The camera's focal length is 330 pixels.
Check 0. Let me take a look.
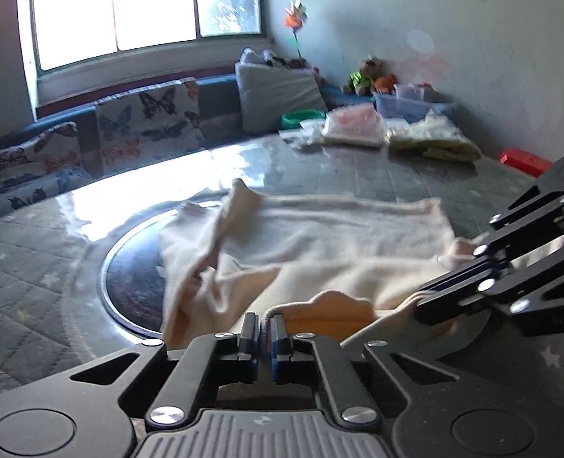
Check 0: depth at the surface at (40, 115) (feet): 5.1
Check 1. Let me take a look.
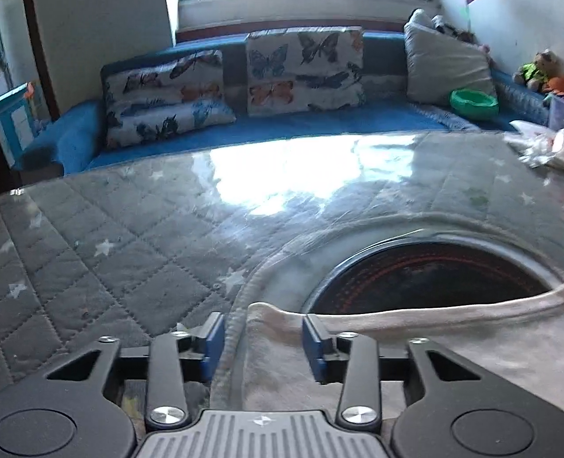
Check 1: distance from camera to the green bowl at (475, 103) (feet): 4.3
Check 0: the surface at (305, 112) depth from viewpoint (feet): 6.3
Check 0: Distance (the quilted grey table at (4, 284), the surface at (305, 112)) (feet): 6.2
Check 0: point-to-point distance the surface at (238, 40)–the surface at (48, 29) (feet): 5.4
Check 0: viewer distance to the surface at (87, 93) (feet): 5.6
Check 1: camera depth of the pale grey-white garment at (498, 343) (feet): 0.6
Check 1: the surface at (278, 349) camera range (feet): 0.6
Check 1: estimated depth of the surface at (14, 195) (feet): 1.3
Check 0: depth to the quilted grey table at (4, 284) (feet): 0.9
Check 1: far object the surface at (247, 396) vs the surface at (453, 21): surface at (453, 21)
